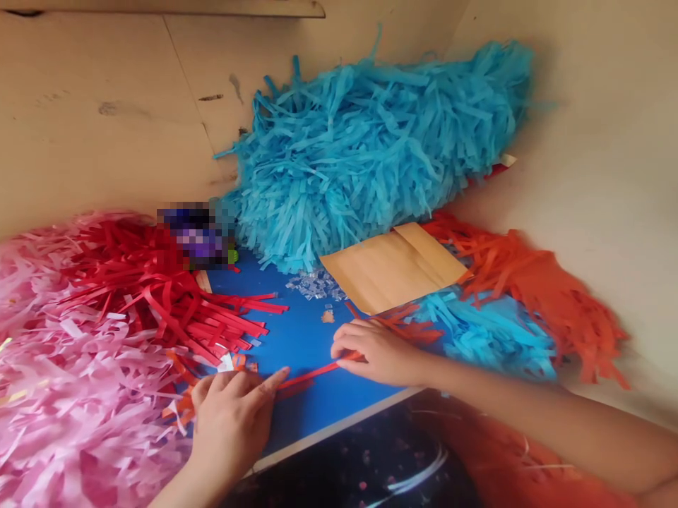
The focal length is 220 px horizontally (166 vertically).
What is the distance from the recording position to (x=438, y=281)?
433 mm

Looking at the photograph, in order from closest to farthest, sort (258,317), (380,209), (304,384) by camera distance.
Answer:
(304,384)
(258,317)
(380,209)

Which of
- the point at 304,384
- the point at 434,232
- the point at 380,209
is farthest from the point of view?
the point at 434,232

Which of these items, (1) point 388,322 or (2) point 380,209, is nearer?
(1) point 388,322

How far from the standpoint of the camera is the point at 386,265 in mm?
449

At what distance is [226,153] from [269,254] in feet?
0.92

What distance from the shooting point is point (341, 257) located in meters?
0.46

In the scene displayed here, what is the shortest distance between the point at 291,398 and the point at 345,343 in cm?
11.8

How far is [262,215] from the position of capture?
0.42m

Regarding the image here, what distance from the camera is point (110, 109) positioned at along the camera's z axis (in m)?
0.28

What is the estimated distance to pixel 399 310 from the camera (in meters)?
0.40

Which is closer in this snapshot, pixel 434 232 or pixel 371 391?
pixel 371 391

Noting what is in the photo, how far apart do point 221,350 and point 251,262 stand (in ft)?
0.71

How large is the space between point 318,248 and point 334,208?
10.4cm

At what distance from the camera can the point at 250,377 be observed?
272 millimetres

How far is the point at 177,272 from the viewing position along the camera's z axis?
0.36m

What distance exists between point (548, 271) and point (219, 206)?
0.69m

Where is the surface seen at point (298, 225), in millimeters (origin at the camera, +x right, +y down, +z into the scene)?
(-76, -71, 404)

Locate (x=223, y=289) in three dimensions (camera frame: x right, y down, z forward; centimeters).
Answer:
(-21.5, 8.9, 38.6)

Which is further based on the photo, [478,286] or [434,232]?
[434,232]

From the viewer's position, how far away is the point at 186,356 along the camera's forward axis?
0.29 meters

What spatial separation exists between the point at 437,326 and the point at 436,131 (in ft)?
1.33

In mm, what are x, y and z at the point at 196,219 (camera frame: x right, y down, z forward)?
(-317, -102, 453)
